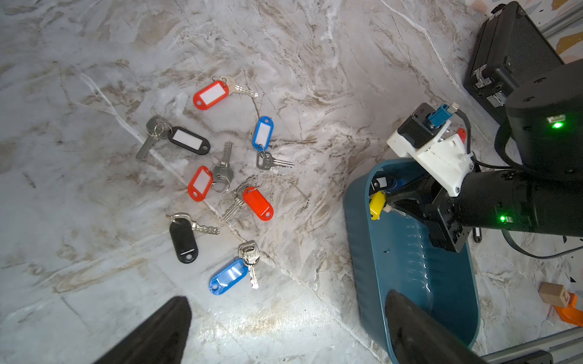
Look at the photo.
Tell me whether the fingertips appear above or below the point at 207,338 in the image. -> above
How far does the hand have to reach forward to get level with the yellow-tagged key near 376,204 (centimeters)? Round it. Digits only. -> 20
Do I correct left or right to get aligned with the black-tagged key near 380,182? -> right
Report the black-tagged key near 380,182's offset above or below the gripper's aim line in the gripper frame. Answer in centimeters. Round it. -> 5 down
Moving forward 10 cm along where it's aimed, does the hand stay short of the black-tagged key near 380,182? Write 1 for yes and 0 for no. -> 1
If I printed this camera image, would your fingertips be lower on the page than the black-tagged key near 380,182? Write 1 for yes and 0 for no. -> 1
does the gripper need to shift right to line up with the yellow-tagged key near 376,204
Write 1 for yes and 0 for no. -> 1
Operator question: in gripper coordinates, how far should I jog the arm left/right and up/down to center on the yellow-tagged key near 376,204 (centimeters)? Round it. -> 13 to the right, 7 down
